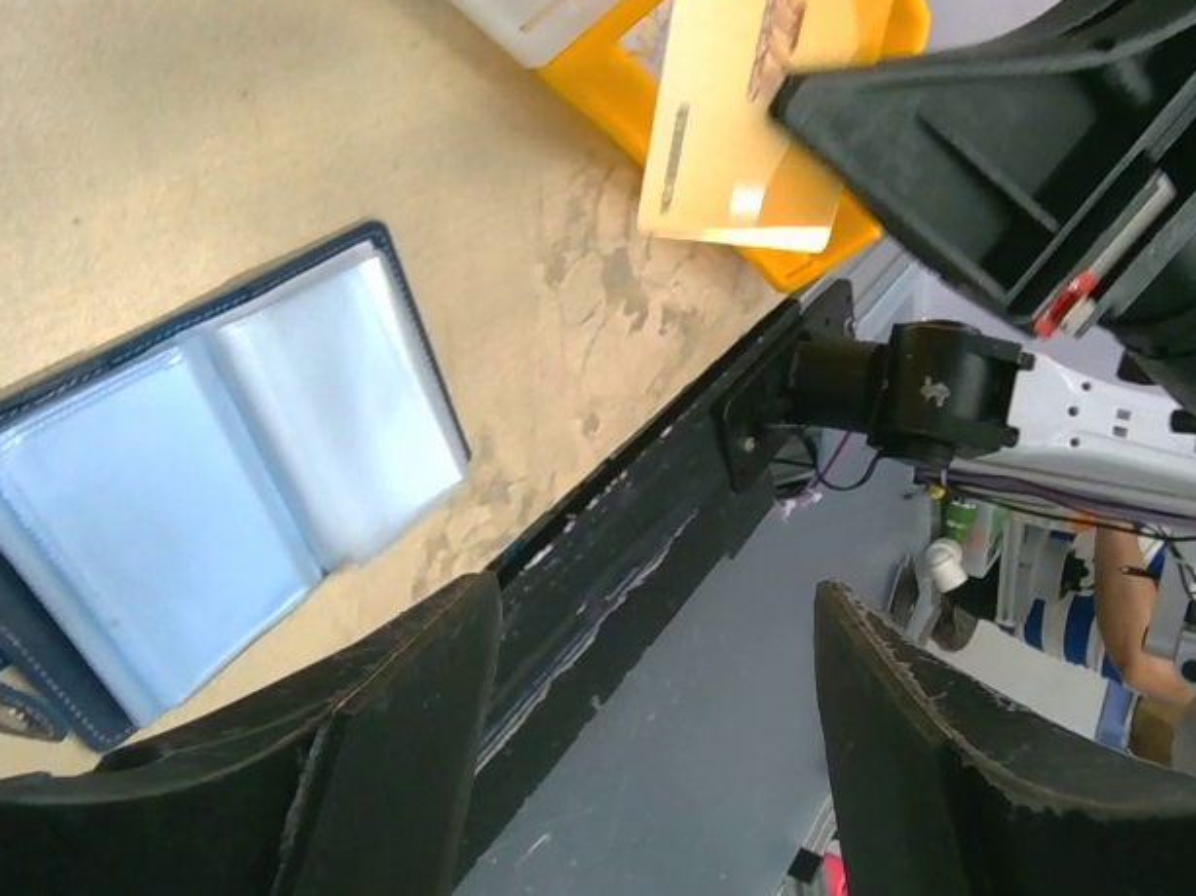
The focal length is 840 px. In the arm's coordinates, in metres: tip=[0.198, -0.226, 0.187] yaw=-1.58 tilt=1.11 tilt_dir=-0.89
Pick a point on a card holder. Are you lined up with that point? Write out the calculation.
Card holder: pixel (137, 505)
Going straight down, the gripper lands at: (165, 460)
Gap right in the picture ≈ -0.010 m
Gap up in the picture ≈ -0.011 m
Picture right, in the arm's axes = (cos(yaw), sin(yaw)) = (cos(-1.58), sin(-1.58)) = (-0.009, -1.000)
Picture up, in the arm's axes = (-sin(yaw), cos(yaw)) = (1.000, -0.009)
Move = gap right × picture right + gap up × picture up = -0.010 × (-0.009, -1.000) + (-0.011) × (1.000, -0.009) = (-0.011, 0.010) m
Goal = tip + move = (0.198, -0.226) + (-0.011, 0.010) = (0.187, -0.216) m
Distance to move = √((-0.011)² + 0.010²) = 0.015 m
Lined up (within 0.02 m)? 0.015 < 0.02, so yes
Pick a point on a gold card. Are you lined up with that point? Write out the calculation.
Gold card: pixel (739, 189)
Going straight down, the gripper lands at: (165, 460)
Gap right in the picture ≈ 0.077 m
Gap up in the picture ≈ 0.074 m
Picture right, in the arm's axes = (cos(yaw), sin(yaw)) = (cos(-1.58), sin(-1.58)) = (-0.009, -1.000)
Picture up, in the arm's axes = (-sin(yaw), cos(yaw)) = (1.000, -0.009)
Move = gap right × picture right + gap up × picture up = 0.077 × (-0.009, -1.000) + 0.074 × (1.000, -0.009) = (0.073, -0.078) m
Goal = tip + move = (0.198, -0.226) + (0.073, -0.078) = (0.271, -0.304) m
Distance to move = √(0.073² + (-0.078)²) = 0.107 m
Lined up (within 0.02 m)? 0.107 ≥ 0.02, so no
